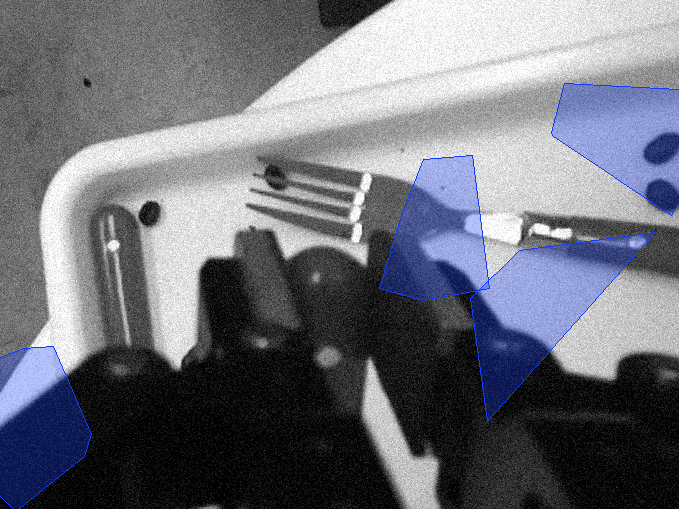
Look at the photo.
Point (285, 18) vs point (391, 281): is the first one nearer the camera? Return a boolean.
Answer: false
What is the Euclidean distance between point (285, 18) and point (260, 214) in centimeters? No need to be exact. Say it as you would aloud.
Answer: eighty-two centimetres
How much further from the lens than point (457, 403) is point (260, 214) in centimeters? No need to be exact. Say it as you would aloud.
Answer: twenty-three centimetres
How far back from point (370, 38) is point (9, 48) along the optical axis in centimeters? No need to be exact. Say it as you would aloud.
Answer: eighty-three centimetres
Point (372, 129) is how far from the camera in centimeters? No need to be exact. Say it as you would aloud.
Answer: thirty-four centimetres
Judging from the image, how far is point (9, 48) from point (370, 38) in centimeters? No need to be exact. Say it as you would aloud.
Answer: ninety-six centimetres
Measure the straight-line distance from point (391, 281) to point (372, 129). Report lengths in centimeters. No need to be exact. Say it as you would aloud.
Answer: nineteen centimetres
